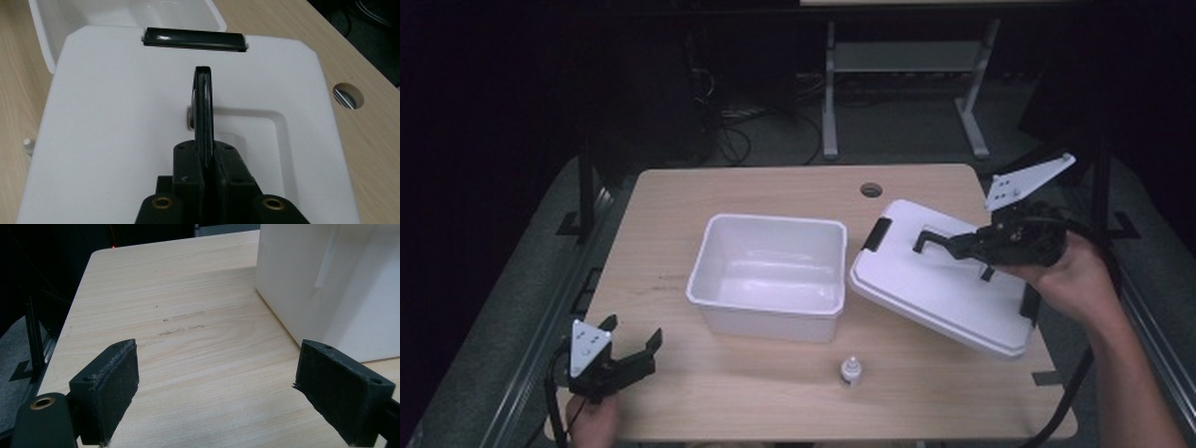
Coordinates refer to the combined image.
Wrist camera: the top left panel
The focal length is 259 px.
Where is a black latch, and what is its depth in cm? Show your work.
Pixel: (195, 38)
Opposite edges: (144, 36), (246, 43)
Size in the image = √((246 - 144)² + (43 - 36)²) = 102 px
Actual size ≈ 6.8 cm
Distance = focal length × actual size / size in the image = 259 × 6.8 / 102 = 17.3 cm
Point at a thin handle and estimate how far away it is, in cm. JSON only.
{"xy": [202, 112], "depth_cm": 10.2}
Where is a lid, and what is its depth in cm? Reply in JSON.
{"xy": [114, 147], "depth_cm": 13.0}
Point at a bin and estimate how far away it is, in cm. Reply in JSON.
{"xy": [121, 12], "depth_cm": 43.4}
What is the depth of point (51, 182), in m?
0.113
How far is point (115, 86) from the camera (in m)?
0.159
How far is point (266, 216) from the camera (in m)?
0.064
